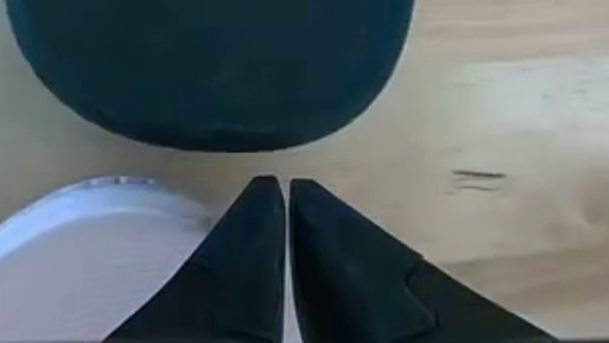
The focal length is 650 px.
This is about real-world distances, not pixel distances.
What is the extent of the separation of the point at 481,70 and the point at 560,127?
0.077ft

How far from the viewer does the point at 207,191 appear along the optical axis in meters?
0.14

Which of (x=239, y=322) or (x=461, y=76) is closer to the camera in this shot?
(x=239, y=322)

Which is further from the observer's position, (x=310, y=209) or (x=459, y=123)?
(x=459, y=123)

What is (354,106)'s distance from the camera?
0.12m

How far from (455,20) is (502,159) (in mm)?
33

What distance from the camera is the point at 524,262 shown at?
0.16m

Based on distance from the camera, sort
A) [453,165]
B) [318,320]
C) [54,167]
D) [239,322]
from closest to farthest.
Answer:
1. [239,322]
2. [318,320]
3. [54,167]
4. [453,165]

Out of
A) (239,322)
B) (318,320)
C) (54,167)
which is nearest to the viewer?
(239,322)

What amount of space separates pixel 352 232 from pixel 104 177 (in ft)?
0.22

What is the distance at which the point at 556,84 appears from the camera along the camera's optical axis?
0.503 ft

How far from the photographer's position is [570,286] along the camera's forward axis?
159 mm

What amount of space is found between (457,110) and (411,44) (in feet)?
0.06

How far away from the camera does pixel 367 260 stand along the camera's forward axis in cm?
7.7

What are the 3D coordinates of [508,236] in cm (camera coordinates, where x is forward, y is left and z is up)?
(15.4, -4.6, -1.4)

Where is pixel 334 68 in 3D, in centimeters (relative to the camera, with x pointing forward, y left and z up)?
(11.6, -0.5, 1.9)

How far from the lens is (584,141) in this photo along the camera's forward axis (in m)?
0.16

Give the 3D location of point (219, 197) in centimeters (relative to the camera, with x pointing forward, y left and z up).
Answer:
(13.9, 1.8, -0.5)

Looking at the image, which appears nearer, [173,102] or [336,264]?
[336,264]

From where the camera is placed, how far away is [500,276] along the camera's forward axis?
15.5 cm

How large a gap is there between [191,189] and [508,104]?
74 mm

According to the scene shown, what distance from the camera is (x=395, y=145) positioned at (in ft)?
0.48

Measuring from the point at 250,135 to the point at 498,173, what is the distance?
6.6 cm
